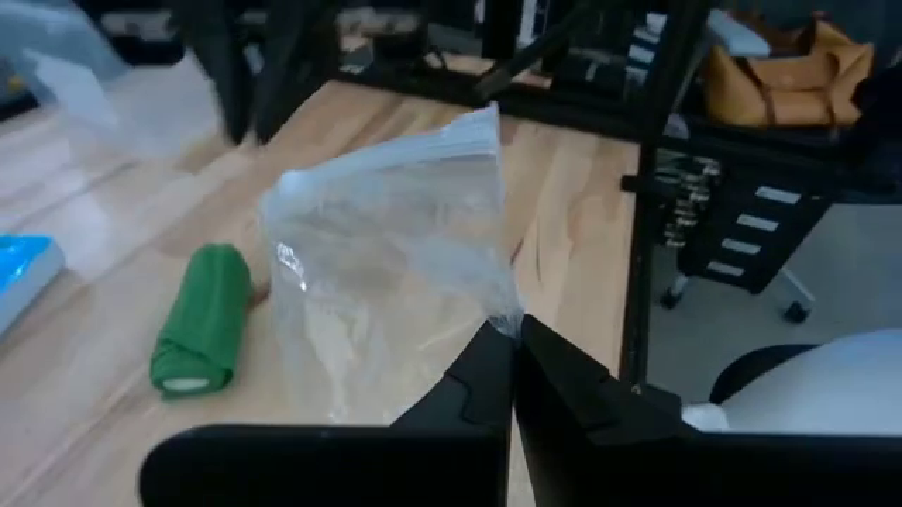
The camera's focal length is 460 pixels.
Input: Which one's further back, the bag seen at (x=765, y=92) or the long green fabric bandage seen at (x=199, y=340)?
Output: The bag
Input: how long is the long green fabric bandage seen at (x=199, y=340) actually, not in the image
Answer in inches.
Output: About 4.3 inches
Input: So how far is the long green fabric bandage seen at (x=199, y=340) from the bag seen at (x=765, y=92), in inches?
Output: About 55.6 inches
